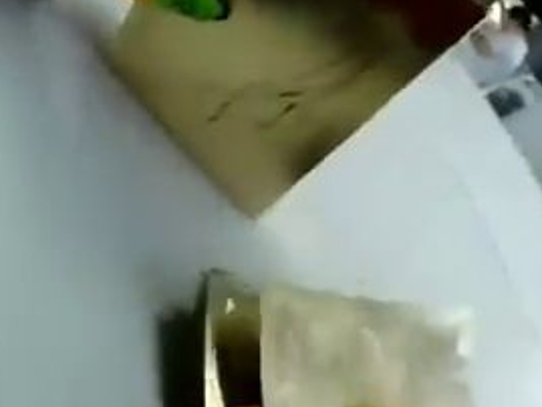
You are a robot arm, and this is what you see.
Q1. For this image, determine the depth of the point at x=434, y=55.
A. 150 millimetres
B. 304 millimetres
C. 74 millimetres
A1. A

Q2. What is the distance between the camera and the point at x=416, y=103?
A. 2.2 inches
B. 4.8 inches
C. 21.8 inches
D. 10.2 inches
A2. C

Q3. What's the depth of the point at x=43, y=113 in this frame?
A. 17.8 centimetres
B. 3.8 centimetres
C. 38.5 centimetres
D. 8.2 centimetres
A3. A

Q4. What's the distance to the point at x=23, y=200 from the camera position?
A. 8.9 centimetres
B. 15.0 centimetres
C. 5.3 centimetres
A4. B

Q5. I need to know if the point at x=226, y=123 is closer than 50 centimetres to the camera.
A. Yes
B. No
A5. A

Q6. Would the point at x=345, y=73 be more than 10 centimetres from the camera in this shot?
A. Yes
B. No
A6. A

